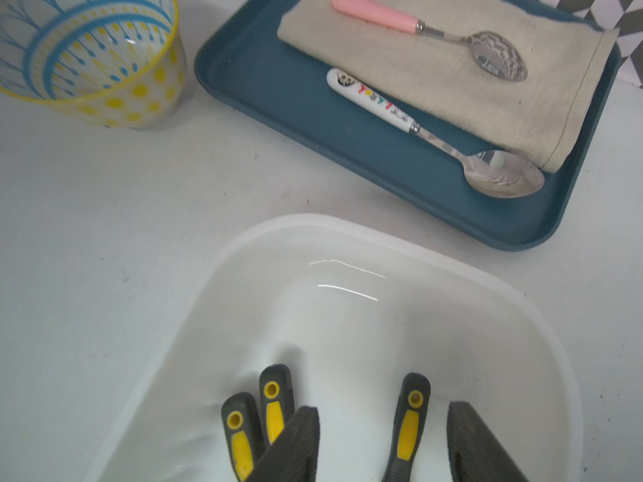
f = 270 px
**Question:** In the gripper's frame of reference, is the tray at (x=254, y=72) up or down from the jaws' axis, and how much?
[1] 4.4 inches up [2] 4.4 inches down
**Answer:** 1

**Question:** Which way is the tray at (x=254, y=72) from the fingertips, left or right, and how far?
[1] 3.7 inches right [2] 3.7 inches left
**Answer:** 2

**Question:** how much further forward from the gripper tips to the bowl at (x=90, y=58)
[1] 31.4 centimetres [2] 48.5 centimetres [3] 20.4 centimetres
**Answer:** 3

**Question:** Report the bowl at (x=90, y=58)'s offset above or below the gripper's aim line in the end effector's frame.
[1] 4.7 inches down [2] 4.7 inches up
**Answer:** 2

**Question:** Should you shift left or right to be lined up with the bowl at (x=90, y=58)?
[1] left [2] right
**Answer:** 1

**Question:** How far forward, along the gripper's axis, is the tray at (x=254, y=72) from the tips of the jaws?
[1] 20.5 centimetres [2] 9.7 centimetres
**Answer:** 1

